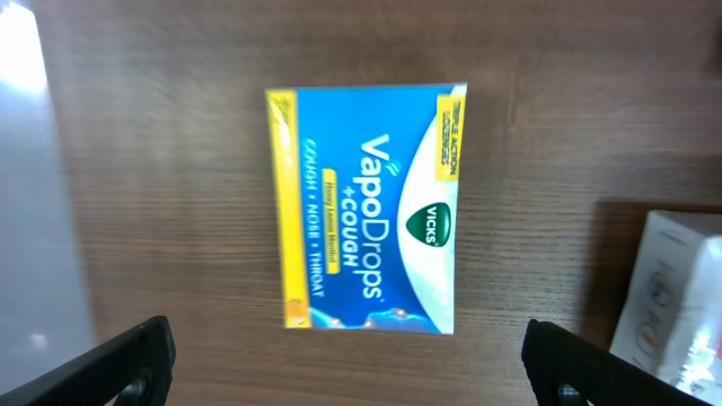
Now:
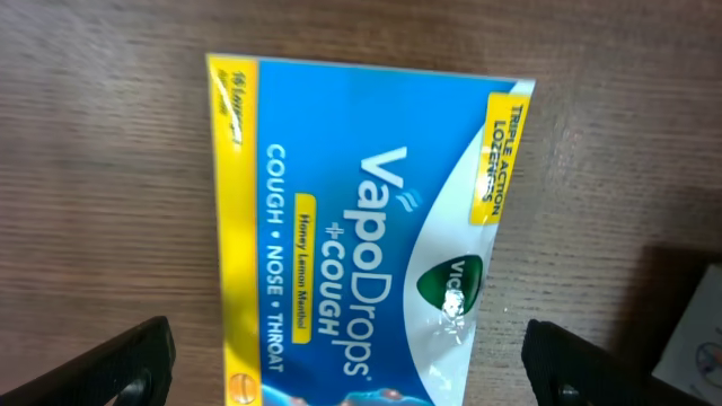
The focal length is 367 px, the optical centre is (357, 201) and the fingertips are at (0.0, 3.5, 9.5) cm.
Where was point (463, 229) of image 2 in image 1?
[431, 184]
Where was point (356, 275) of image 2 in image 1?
[365, 221]
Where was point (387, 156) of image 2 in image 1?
[377, 140]
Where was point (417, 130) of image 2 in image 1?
[394, 122]
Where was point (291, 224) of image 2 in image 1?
[321, 189]
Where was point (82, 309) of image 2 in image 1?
[189, 272]
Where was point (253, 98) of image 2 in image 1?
[294, 113]
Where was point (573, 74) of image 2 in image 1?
[512, 79]
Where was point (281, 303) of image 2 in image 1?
[318, 244]
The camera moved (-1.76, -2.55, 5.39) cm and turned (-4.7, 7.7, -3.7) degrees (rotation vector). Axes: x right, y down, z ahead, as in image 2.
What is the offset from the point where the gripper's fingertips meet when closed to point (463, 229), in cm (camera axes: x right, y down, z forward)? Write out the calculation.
Match in image 1: (431, 184)
Lens distortion: small
Corrected for the turn = (431, 184) rotated by (4.7, -7.7, 3.7) degrees = (383, 157)
Shift in x = 383 - 463 = -80 px
Pixels from centre = 383 - 357 = 26 px
Depth = (focal length * move right - pixels from centre * move ahead) / shift = (367 * (-1.76) - 26 * 5.39) / (-80) = (-645.92 - 140.14) / (-80) = -786.06 / (-80) = 9.8 cm
Right of the camera = (x - centre x) * depth / focal length = (463 - 357) * 9.8 / 367 = 2.8 cm
Down from the camera = (y - centre y) * depth / focal length = (229 - 201) * 9.8 / 367 = 0.7 cm
From the fingertips = (right, down, depth) - fingertips = (2.8, 0.7, 9.8) - (0.0, 3.5, 9.5) = (2.8, -2.8, 0.3) cm
Would closing now pinch that exact spot? no
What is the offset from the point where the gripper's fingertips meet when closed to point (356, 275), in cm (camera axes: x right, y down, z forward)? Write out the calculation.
Match in image 1: (365, 221)
Lens distortion: small
Corrected for the turn = (365, 221) rotated by (4.7, -7.7, 3.7) degrees = (315, 190)
Shift in y = 190 - 275 = -85 px
Pixels from centre = 190 - 201 = -11 px
Depth = (focal length * move down - pixels from centre * move ahead) / shift = (367 * (-2.55) - (-11) * 5.39) / (-85) = (-935.85 - (-59.29)) / (-85) = -876.56 / (-85) = 10.3 cm
Right of the camera = (x - centre x) * depth / focal length = (356 - 357) * 10.3 / 367 = 0.0 cm
Down from the camera = (y - centre y) * depth / focal length = (275 - 201) * 10.3 / 367 = 2.1 cm
From the fingertips = (right, down, depth) - fingertips = (0.0, 2.1, 10.3) - (0.0, 3.5, 9.5) = (0.0, -1.4, 0.8) cm
Would closing now pinch that exact spot? maybe
